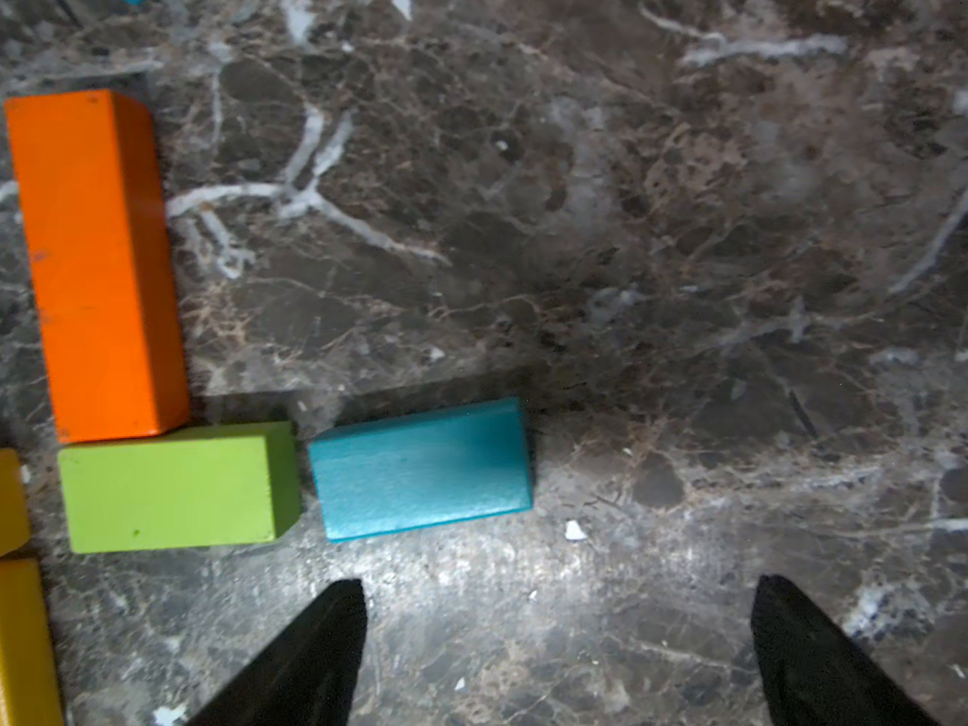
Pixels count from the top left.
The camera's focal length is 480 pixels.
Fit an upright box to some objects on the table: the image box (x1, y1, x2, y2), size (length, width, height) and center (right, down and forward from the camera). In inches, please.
- green block: [59, 422, 301, 553]; [2.5, 1.3, 0.6]; [-3.4, 1.2, 6.3] in

